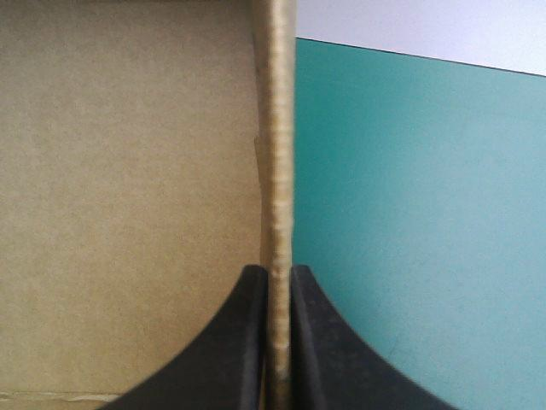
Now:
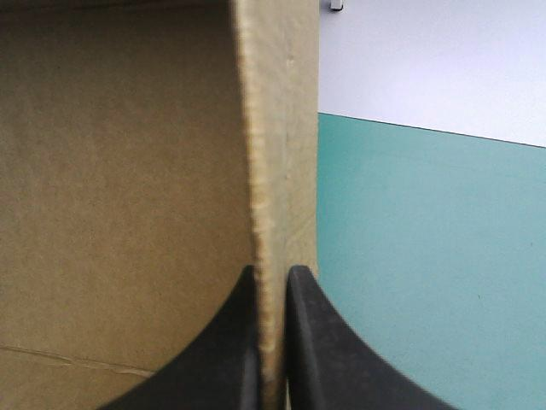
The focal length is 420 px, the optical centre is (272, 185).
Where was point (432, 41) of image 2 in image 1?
out of view
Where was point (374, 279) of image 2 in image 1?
[479, 292]
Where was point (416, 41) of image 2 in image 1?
out of view
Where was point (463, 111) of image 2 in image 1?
out of view
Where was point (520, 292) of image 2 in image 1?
out of view
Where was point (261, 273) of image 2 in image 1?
moved
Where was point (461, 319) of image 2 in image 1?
out of view
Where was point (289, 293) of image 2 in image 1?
on the gripper
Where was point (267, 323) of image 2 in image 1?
moved
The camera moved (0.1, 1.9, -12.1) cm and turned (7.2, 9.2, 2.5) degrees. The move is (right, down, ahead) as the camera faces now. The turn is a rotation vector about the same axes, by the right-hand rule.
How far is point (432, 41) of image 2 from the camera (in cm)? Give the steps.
Same point in image 1: out of view, so can't triangulate
Estimated depth ≈ 81.7 cm
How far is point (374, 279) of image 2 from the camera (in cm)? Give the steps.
Same point in image 1: (479, 292)
Lens distortion: small
With the camera's turn undone = (479, 292) rotated by (-7.2, -9.2, -2.5) degrees = (412, 334)
Disparity in y = 334 − 279 = 55 px
Pixels from centre = 334 − 185 = 149 px
Depth = (focal length × move down − pixels from centre × move ahead) / disparity = (420 × 1.9 − 149 × (-12.1)) / 55 = (798 − (-1802.9)) / 55 = 2600.9 / 55 = 47.3 cm
